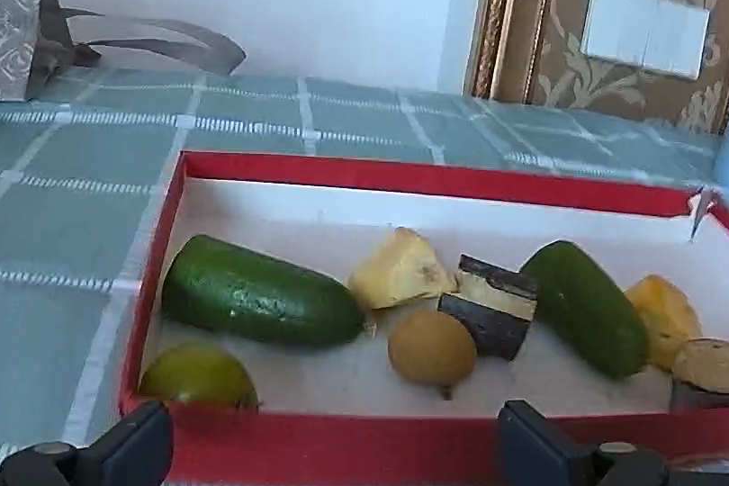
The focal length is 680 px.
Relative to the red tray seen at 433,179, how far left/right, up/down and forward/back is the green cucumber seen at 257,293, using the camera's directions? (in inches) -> left by 3.1 inches; down by 2.1 inches; back by 4.6 inches
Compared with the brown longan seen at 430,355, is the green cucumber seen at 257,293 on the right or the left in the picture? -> left
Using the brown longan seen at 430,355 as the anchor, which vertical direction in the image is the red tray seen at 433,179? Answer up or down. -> up
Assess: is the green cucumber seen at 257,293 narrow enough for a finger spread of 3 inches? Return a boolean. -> true
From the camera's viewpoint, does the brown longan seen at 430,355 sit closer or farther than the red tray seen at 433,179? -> closer
